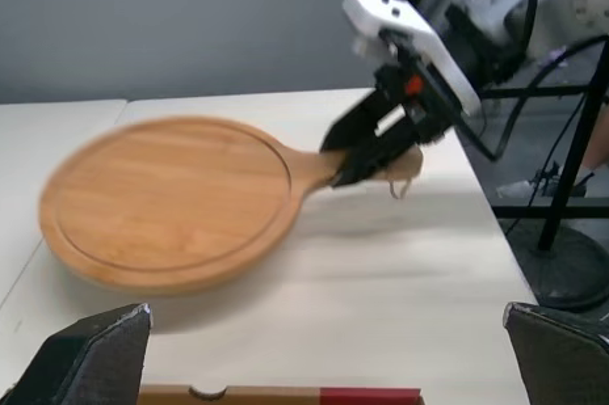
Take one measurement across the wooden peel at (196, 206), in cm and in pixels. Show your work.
Physical span ≈ 19.6 cm
Opposite edges: (40, 206), (299, 206)
Span in pixels = 299 - 40 = 259 px
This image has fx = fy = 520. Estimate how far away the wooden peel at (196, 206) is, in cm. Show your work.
Depth = focal length * physical span / span in pixels = 520 * 19.6 / 259 = 39.4 cm
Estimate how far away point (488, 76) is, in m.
0.343
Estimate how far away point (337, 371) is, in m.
0.330
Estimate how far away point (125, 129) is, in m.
0.445
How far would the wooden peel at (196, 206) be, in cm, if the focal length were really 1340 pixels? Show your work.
Depth = focal length * physical span / span in pixels = 1340 * 19.6 / 259 = 101.4 cm
